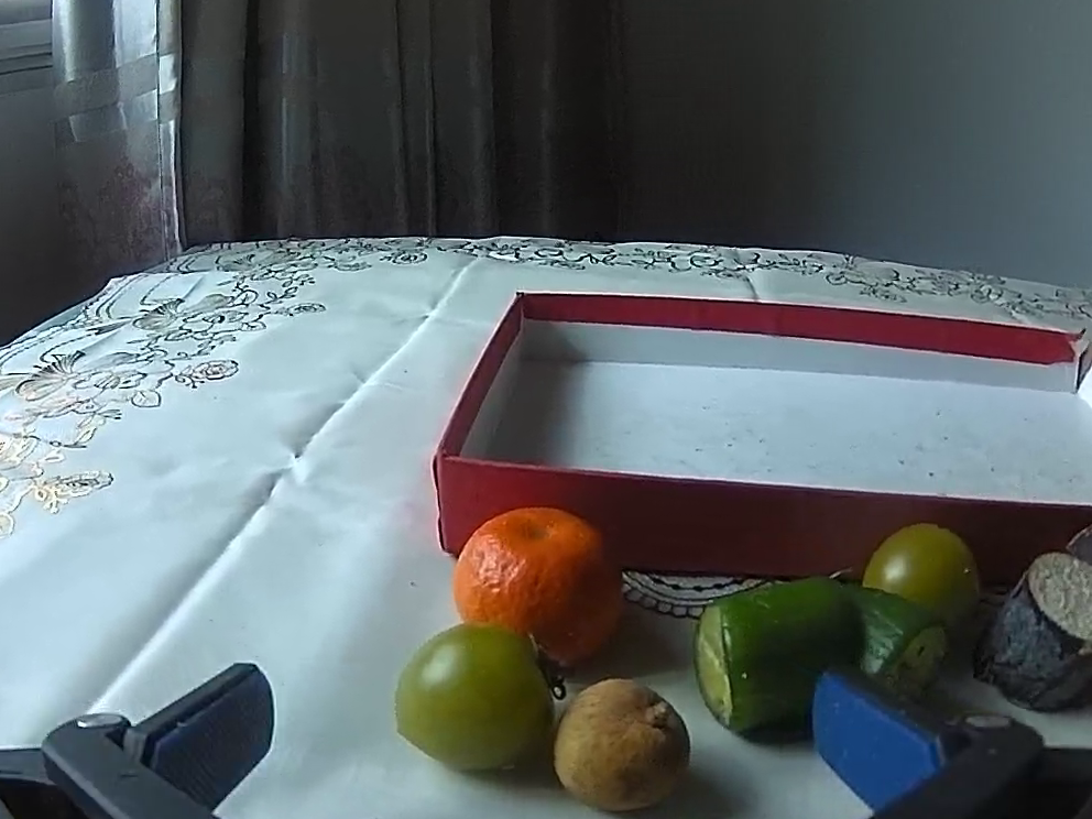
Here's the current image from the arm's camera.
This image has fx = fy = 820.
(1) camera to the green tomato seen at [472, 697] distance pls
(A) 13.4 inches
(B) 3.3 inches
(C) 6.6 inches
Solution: C
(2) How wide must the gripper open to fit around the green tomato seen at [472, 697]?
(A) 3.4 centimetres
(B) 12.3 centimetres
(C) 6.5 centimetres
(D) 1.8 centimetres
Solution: A
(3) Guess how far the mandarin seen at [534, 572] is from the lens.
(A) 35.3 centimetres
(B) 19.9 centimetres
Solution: B
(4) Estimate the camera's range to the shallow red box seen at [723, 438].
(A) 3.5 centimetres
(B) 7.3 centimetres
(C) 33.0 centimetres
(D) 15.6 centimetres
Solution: C
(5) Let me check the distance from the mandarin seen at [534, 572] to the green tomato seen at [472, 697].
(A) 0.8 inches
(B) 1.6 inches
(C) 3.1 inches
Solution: B
